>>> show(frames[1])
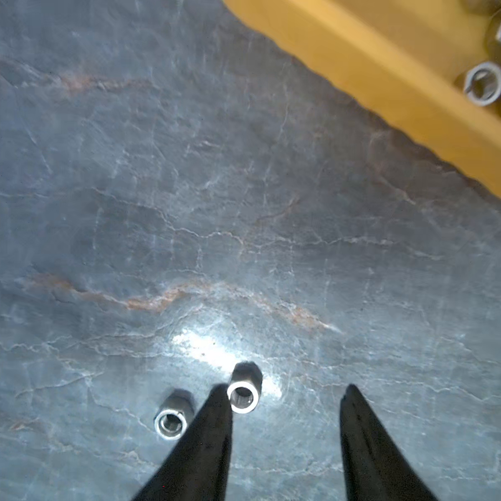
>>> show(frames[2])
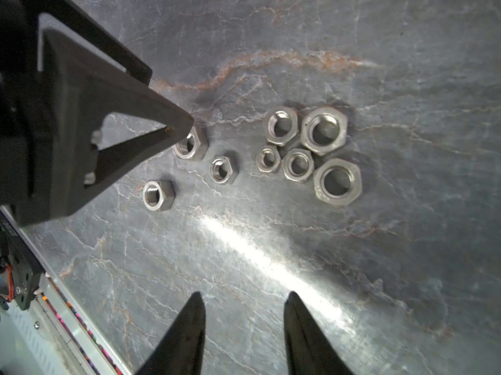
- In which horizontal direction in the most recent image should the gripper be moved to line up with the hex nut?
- left
